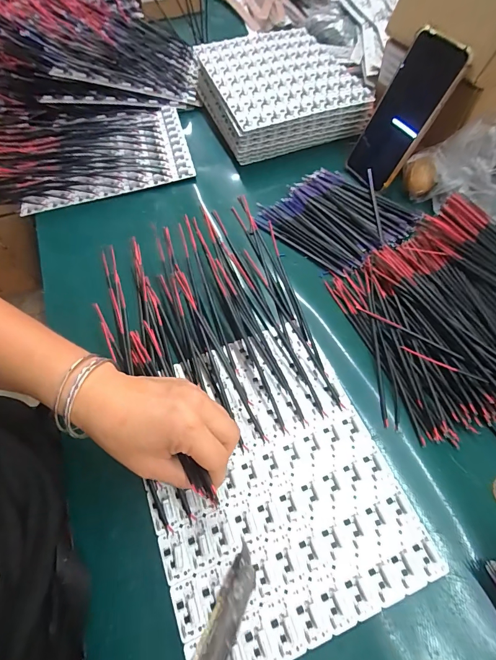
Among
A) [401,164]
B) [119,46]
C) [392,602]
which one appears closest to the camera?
[392,602]

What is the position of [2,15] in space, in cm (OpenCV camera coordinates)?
(-38.3, -49.2, 54.1)

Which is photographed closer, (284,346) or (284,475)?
(284,475)

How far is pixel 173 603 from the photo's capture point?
0.834ft

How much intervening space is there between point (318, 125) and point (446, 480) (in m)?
0.461

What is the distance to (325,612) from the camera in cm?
24.7

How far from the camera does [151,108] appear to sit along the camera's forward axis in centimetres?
57.9

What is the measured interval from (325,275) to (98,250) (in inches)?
10.90

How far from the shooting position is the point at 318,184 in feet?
1.494

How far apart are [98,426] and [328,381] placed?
8.15 inches

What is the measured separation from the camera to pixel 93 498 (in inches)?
11.42

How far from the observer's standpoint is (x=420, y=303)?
35.5 cm

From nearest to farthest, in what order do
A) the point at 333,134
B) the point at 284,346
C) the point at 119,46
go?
the point at 284,346 < the point at 333,134 < the point at 119,46

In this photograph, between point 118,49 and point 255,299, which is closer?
point 255,299

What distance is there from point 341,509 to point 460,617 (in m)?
0.099

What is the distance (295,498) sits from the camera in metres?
0.285

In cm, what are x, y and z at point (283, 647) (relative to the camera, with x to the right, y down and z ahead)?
(2.5, 21.9, 23.9)

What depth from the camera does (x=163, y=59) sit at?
615 millimetres

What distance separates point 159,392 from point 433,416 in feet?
0.798

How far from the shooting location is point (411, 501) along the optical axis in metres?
0.282

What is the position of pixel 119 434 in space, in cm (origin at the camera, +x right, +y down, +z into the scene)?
(-8.8, 7.2, 23.7)

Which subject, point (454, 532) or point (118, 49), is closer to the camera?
point (454, 532)

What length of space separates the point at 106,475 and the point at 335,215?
0.376 m
